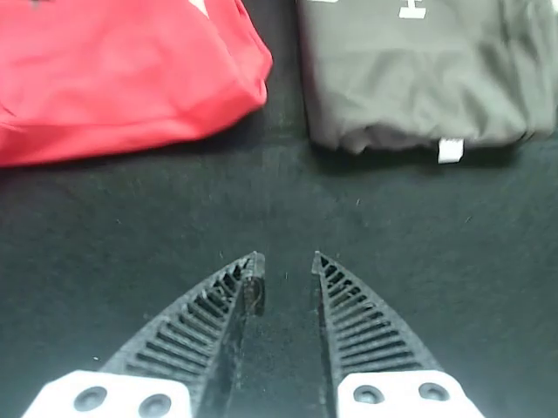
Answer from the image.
Which has the larger depth value, point x=27, y=327 or point x=496, y=187?
Point x=496, y=187 is farther.
Q: distance between point x=173, y=178 and point x=225, y=122?
Looks like 0.047 meters.
What's the depth of point x=225, y=122 in this frame?
0.235 meters from the camera.
Check whether the distance from the camera to point x=96, y=97 exceeds 0.33 meters. (Y/N)
N
What's the as-the-crow-flies distance from point x=96, y=97 to point x=161, y=380?
0.196 meters or so.
